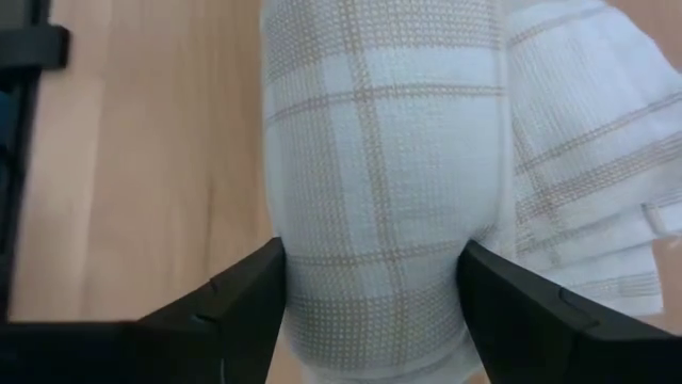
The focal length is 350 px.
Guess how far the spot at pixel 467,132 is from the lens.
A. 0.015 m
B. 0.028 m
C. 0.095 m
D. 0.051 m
C
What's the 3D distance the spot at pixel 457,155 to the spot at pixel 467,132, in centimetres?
0.7 cm
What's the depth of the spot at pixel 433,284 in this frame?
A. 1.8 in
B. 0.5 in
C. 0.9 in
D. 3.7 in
D
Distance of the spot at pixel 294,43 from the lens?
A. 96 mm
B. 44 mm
A
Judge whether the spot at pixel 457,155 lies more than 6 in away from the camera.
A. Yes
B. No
B
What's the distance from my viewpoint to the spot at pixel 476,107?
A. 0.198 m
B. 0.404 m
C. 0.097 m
C
